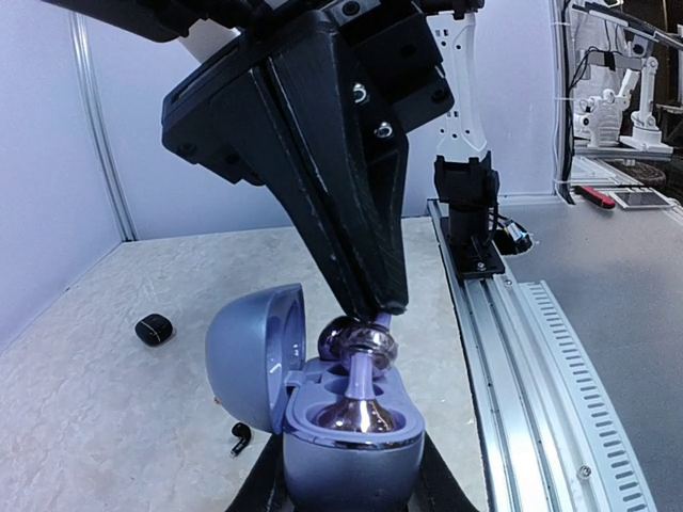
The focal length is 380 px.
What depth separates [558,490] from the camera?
0.210 metres

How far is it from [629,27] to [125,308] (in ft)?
3.231

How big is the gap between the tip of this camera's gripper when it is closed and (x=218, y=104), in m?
0.106

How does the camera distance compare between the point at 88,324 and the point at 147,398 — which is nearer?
the point at 147,398

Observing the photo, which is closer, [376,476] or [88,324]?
[376,476]

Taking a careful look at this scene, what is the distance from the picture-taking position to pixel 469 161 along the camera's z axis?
1.575 feet

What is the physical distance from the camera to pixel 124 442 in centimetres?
29.8

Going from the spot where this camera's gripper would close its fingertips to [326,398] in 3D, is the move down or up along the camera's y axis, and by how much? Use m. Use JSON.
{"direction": "up", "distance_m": 0.022}

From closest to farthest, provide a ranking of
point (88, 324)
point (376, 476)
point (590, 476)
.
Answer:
point (376, 476) < point (590, 476) < point (88, 324)

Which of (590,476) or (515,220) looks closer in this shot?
(590,476)

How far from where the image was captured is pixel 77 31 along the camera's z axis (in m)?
0.614

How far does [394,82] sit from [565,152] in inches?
27.59

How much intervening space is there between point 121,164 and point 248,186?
1.124 ft

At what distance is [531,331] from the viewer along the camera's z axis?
0.372 m

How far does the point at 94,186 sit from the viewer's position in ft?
2.455

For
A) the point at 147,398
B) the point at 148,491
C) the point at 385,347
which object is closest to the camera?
the point at 385,347

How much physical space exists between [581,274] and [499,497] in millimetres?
345

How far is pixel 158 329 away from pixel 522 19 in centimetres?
80.6

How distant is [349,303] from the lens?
0.094m

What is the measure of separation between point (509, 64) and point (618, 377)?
0.588 metres

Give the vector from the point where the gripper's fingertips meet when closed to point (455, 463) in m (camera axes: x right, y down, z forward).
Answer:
(0.087, 0.111, 0.162)

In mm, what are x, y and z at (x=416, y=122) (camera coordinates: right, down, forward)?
(30, -54, 144)

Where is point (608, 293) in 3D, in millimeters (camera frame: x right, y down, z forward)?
(341, 48, 399)

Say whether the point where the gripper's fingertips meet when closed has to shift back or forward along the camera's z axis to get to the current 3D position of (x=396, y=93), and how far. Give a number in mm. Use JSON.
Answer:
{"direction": "forward", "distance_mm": 37}

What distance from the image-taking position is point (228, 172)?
0.147 metres

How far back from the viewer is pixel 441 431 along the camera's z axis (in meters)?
0.286

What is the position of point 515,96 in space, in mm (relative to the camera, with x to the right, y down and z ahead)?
(339, -313, 639)
